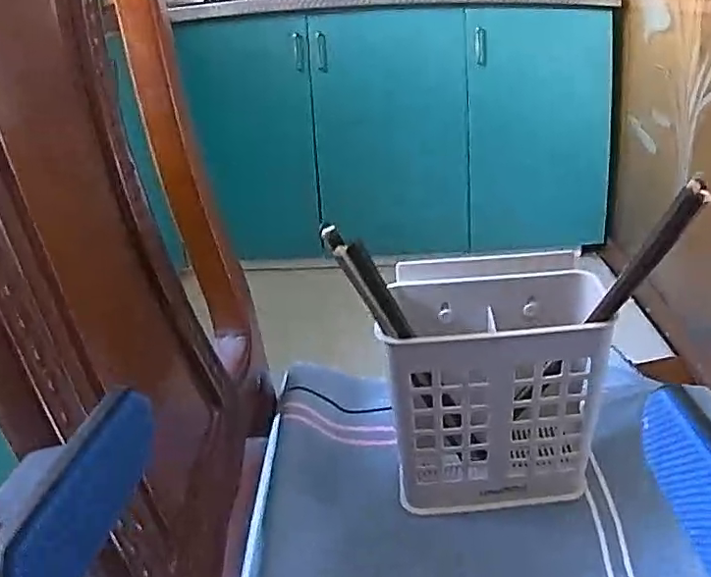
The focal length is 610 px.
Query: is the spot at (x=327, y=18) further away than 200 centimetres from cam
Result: nope
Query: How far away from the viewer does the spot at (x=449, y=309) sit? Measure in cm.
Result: 40.5 centimetres
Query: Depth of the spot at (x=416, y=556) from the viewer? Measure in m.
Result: 0.374 metres
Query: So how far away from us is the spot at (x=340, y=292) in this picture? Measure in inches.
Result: 65.5 inches
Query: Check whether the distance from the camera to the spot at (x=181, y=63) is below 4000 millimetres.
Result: yep
